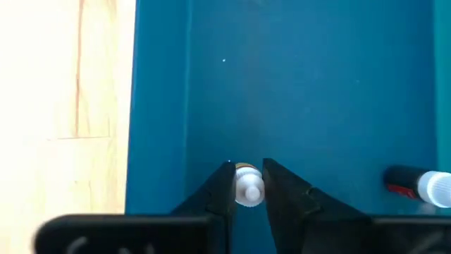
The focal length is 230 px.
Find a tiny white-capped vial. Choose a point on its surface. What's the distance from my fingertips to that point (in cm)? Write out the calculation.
Where the fingertips would meet: pixel (248, 167), depth ≈ 10.9 cm
Tiny white-capped vial: pixel (248, 187), depth ≈ 9.5 cm
Ahead = object depth - fingertip depth = 9.5 - 10.9 = -1.4 cm
Right of the fingertips ≈ -0.1 cm
Down from the fingertips ≈ 0.6 cm
Total distance = sqrt(ahead^2 + right^2 + down^2) = sqrt((-1.4)^2 + (-0.1)^2 + 0.6^2) = 1.5 cm
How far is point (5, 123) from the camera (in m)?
0.150
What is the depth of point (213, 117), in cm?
15.0
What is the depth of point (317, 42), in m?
0.153
